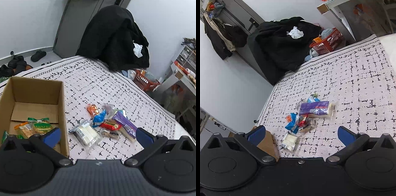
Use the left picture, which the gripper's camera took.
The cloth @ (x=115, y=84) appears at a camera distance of 519 millimeters.
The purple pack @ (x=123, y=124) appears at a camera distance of 328 millimeters.
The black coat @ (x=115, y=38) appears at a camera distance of 517 millimeters.
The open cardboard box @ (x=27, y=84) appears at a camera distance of 255 millimeters.
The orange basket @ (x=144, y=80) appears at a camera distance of 596 millimeters.
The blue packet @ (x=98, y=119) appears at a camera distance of 314 millimeters.
